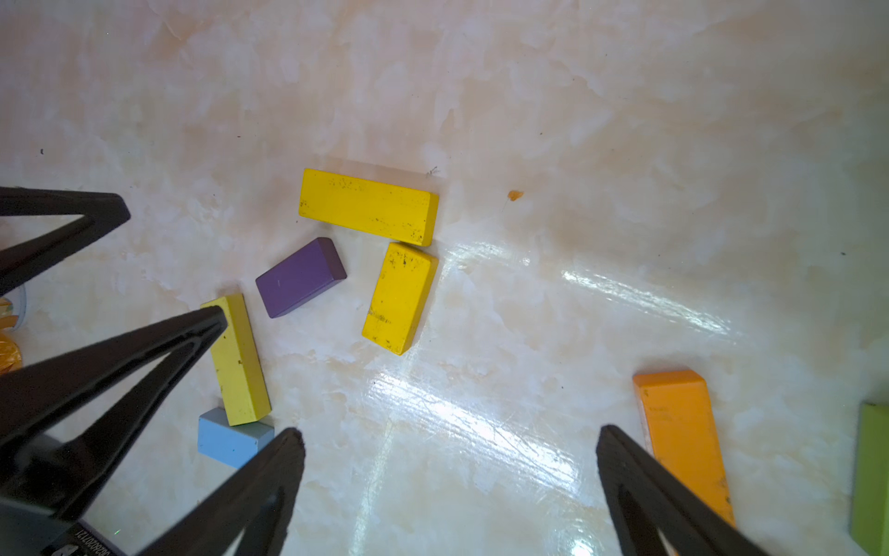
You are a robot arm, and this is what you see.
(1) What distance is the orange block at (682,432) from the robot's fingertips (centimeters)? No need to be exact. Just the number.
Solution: 13
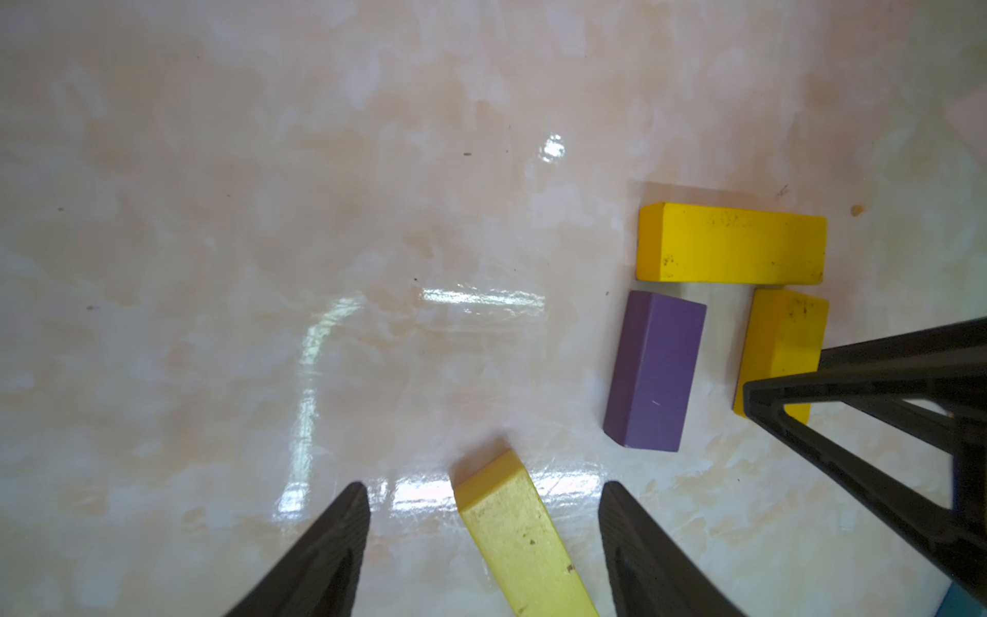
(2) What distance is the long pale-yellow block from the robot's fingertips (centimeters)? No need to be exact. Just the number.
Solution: 5
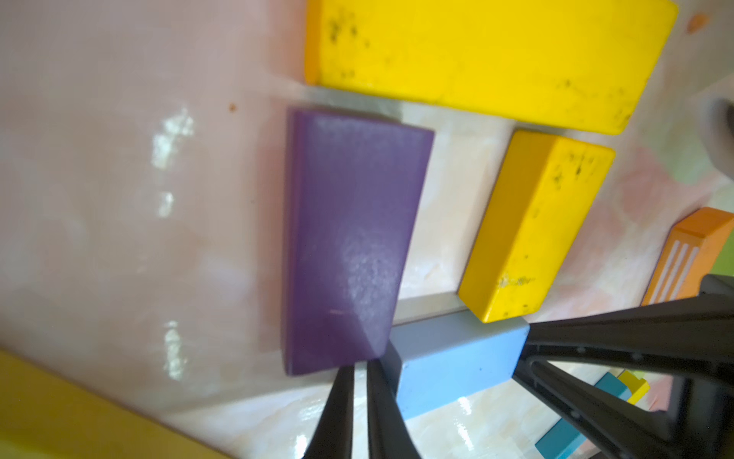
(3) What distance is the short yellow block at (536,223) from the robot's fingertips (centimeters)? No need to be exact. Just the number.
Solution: 8
